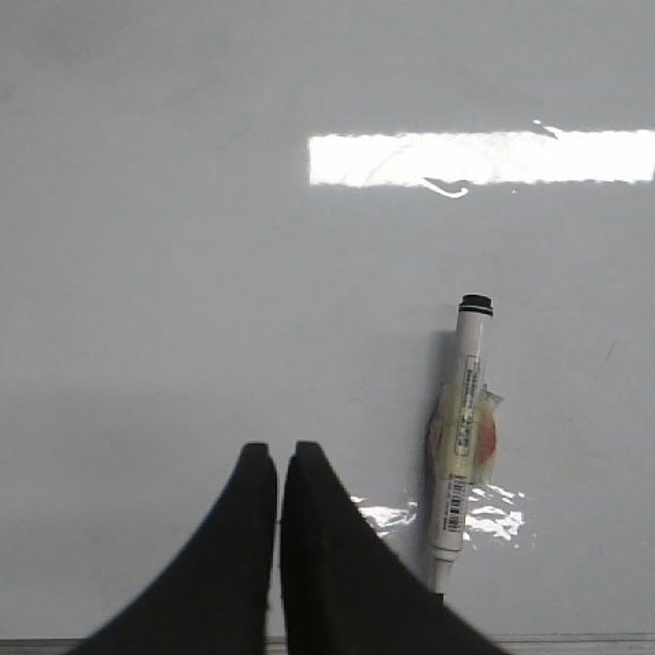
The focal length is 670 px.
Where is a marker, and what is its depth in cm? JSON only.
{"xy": [455, 419], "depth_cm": 29.6}
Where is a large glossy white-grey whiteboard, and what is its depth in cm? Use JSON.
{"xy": [107, 289], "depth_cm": 32.7}
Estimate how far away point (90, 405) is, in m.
0.317
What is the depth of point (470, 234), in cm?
33.5
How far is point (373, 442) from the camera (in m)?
0.318
